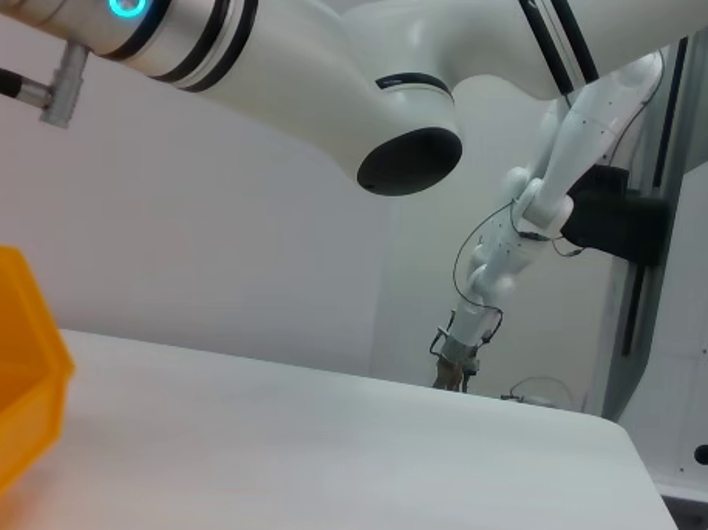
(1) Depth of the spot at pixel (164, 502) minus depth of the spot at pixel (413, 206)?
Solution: Around -91 inches.
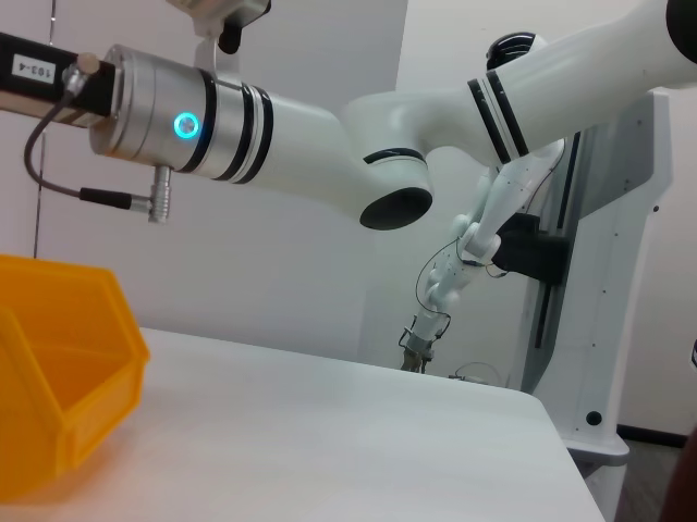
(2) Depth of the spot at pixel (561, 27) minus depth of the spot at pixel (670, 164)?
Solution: Around 32 inches.
